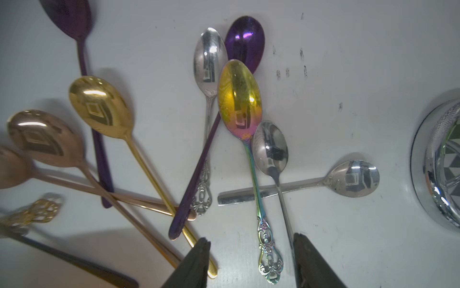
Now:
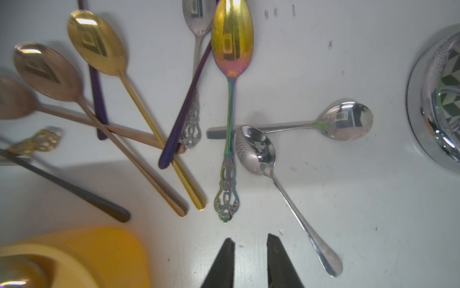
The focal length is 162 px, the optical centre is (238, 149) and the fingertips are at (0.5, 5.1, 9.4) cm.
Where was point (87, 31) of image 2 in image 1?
[93, 102]
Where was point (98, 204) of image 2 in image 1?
[103, 276]
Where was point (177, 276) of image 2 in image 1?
out of view
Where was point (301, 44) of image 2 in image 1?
[313, 106]
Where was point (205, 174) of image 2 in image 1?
[217, 240]
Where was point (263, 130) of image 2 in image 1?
[274, 192]
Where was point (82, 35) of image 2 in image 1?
[88, 106]
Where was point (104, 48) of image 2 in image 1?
[110, 116]
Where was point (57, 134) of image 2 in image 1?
[56, 202]
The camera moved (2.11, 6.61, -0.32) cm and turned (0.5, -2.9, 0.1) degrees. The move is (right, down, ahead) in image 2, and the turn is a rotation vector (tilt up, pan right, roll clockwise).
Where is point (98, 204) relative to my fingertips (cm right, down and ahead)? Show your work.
Match in image 1: (103, 276)
Lens distortion: small
Without the rotation = (103, 276) rotated by (-0.5, 2.9, -0.1) degrees = (116, 273)
Shift in y = 273 − 204 = 69 px
Pixels from centre = 273 − 149 = 124 px
Depth = (focal length × move down − pixels from centre × move ahead) / shift = (162 × 6.61 − 124 × (-0.32)) / 69 = (1070.82 − (-39.68)) / 69 = 1110.5 / 69 = 16.1 cm
Right of the camera ≈ -14.1 cm
Down from the camera ≈ 5.1 cm
Offset = (right, down, depth) − fingertips = (-14.1, 5.1, 16.1) − (0.5, 5.1, 9.4) = (-14.6, 0.0, 6.7) cm
Between the fingers? no
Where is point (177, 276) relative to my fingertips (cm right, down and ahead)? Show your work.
Match in image 1: out of view, so can't triangulate
Estimated depth ≈ 16.6 cm
Right of the camera ≈ -6.3 cm
Down from the camera ≈ 12.2 cm
Offset = (right, down, depth) − fingertips = (-6.3, 12.2, 16.6) − (0.5, 5.1, 9.4) = (-6.8, 7.1, 7.2) cm
Between the fingers? no
